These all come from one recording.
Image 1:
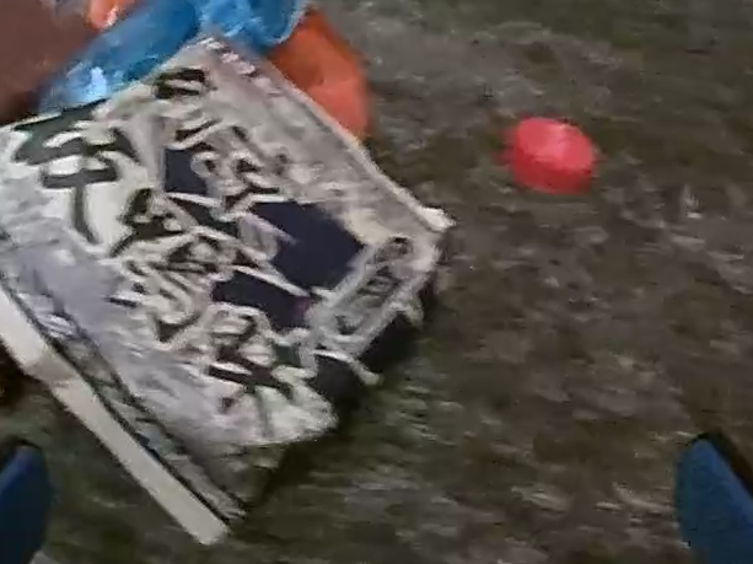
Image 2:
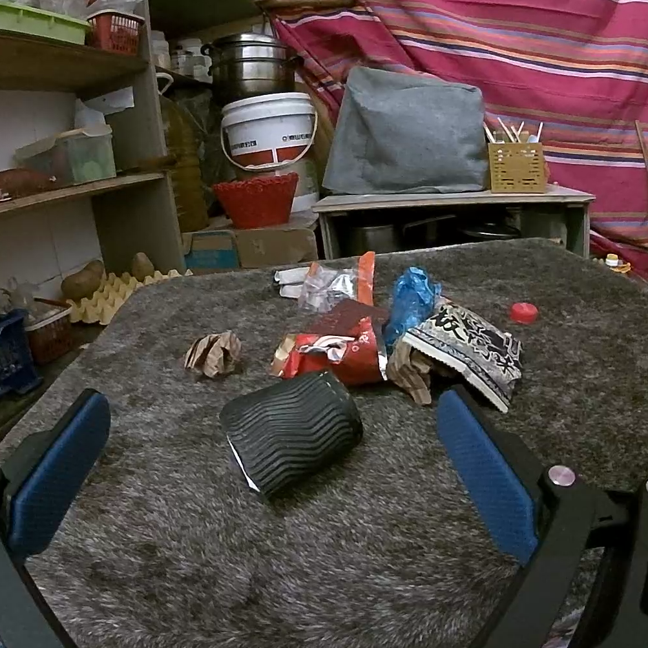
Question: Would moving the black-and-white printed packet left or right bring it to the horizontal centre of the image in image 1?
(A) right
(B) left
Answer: A

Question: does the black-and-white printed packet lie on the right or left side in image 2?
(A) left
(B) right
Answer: B

